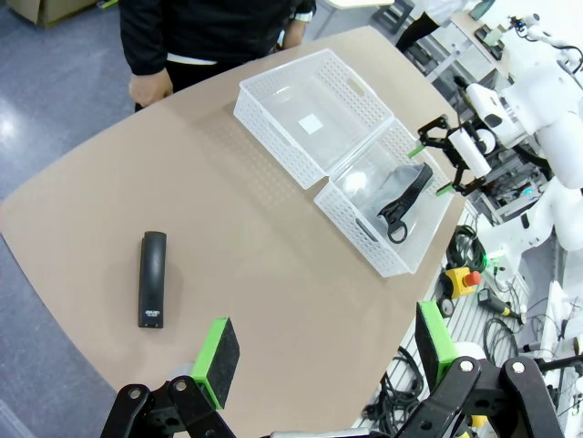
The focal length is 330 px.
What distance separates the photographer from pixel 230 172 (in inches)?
20.53

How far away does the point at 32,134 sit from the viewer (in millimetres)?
1211

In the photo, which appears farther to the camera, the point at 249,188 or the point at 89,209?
the point at 249,188

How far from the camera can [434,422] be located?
0.067 metres

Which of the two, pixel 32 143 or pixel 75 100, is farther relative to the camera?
pixel 75 100

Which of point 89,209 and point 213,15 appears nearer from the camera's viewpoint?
point 89,209

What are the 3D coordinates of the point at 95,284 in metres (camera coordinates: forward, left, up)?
(0.368, 0.253, -0.077)

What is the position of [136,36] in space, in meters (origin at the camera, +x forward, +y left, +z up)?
(0.499, 0.291, 0.350)

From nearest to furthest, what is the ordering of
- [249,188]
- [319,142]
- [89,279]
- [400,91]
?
[89,279] → [249,188] → [319,142] → [400,91]

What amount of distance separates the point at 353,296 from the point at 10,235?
0.537 meters

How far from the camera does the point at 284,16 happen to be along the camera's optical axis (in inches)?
26.33

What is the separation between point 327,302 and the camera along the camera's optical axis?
0.512 m

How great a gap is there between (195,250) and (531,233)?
0.922 m

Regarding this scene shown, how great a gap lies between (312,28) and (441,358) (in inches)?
103.14

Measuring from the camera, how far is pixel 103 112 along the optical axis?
4.700 ft

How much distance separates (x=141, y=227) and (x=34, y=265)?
16.3 cm

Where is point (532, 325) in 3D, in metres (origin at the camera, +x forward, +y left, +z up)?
(1.013, -0.944, -0.398)

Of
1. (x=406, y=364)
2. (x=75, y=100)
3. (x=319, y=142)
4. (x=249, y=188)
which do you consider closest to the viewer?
(x=249, y=188)

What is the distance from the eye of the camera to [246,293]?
0.459 m

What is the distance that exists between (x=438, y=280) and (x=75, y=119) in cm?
171.5

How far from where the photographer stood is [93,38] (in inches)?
60.54

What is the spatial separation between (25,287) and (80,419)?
0.564m

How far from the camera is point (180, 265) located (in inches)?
17.00
